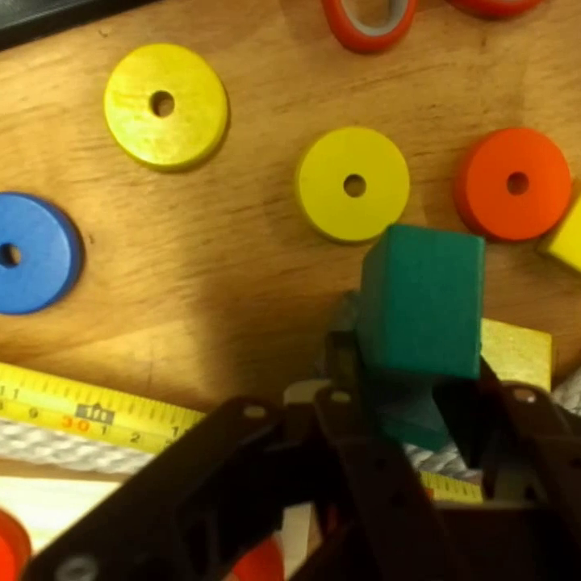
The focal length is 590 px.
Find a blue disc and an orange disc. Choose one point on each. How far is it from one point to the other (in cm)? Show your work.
Blue disc: pixel (14, 240), depth ≈ 17.9 cm
Orange disc: pixel (512, 186), depth ≈ 19.3 cm
Offset in the image plane ≈ 15.7 cm
Depth offset = 19.3 − 17.9 = 1.4 cm
Distance = √(offset in the image plane² + depth offset²) = √(15.7² + 1.4²) = 15.8 cm
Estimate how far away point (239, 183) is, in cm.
19.1
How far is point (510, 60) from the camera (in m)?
0.194
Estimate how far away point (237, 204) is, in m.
0.192
